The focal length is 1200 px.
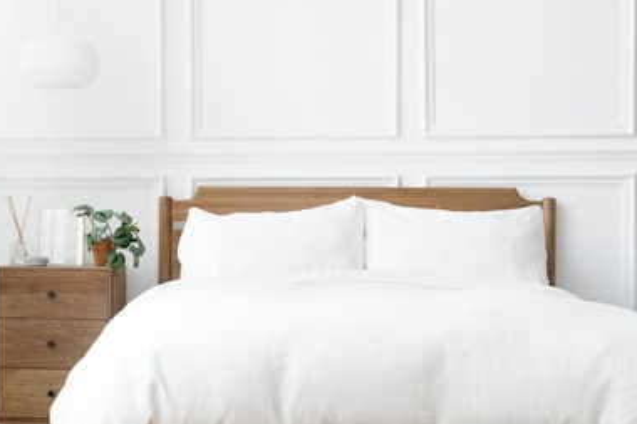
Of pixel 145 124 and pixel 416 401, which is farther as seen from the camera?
pixel 145 124

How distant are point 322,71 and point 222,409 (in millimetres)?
2560

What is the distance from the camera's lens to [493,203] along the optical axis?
17.9 feet

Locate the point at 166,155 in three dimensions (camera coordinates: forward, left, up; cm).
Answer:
(558, 71, 27)

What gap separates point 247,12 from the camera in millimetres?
5578

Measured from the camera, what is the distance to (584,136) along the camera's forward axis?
552cm

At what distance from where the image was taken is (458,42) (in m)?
5.55

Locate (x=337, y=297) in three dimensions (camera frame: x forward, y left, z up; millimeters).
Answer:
(3614, -57, -256)

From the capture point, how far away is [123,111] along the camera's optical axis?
561 centimetres

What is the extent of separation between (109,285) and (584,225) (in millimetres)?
2163

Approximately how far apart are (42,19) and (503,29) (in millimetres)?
2143

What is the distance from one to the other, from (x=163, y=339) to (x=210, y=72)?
2427 millimetres

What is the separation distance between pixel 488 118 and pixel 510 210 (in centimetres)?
47

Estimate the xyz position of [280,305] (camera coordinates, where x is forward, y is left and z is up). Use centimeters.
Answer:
(352, 11, -28)

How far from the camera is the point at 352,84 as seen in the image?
557 cm

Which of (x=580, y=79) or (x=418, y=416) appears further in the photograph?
(x=580, y=79)

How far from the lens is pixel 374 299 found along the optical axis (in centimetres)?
359

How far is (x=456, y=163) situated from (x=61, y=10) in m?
1.97

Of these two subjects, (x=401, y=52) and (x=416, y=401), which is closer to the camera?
(x=416, y=401)

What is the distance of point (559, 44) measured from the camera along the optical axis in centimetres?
554

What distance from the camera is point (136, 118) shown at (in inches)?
221
